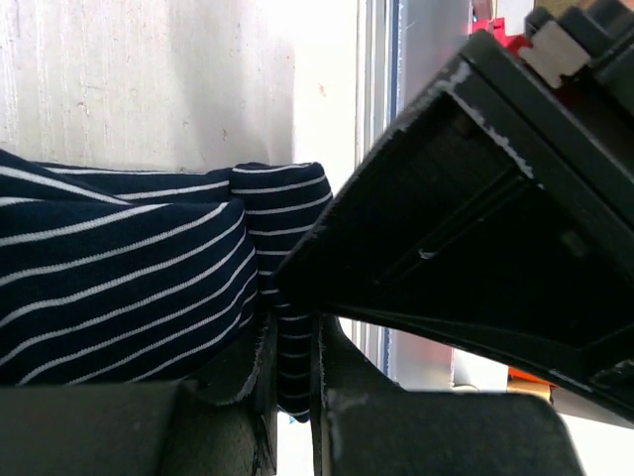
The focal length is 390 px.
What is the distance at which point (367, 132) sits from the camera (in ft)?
0.824

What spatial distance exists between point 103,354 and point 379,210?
2.68 inches

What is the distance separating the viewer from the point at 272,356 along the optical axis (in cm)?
11.7

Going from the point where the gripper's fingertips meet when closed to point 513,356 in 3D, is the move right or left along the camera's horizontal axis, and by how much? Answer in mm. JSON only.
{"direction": "right", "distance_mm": 49}

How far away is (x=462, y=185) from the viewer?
7.5 cm

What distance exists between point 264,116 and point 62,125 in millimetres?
78

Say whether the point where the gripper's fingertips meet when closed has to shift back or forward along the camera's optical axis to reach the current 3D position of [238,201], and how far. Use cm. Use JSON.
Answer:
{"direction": "back", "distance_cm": 2.9}

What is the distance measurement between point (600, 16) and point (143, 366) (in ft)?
0.370

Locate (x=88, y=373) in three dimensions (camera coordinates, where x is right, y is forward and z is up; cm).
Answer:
(-5.0, 8.1, -2.8)

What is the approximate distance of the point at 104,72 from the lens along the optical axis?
0.089 metres

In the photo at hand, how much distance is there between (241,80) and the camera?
135 mm

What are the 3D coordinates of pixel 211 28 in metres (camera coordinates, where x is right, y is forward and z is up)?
(-0.035, 0.120, 0.067)

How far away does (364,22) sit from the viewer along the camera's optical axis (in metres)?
0.235

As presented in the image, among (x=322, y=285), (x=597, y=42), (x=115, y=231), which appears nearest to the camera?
(x=597, y=42)

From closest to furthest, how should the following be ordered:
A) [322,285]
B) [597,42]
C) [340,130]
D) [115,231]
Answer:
[597,42] < [115,231] < [322,285] < [340,130]

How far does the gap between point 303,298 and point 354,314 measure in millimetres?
17

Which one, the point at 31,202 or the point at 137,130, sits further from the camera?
the point at 137,130

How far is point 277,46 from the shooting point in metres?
0.154

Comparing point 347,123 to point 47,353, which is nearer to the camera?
point 47,353

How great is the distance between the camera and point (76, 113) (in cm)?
8.4

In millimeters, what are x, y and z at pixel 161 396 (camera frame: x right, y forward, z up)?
(-17, 41, -17)

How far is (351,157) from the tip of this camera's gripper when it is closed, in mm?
117

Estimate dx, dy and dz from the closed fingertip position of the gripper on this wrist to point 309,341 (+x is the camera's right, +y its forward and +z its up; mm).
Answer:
(4, -20, -9)

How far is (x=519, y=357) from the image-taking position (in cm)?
8.2

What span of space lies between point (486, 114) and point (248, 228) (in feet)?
0.266

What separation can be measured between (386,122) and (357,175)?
0.697 feet
